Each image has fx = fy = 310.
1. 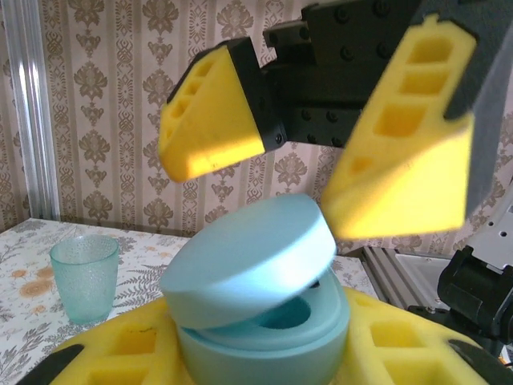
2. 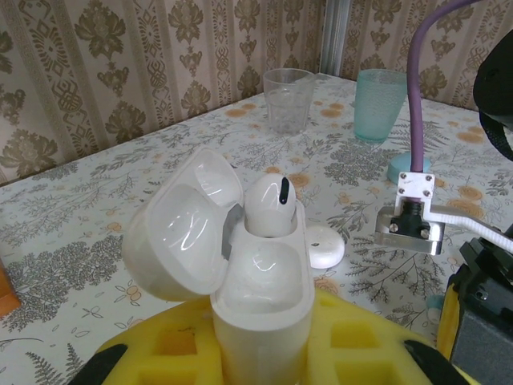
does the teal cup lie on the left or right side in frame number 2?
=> right
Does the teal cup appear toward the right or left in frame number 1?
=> left
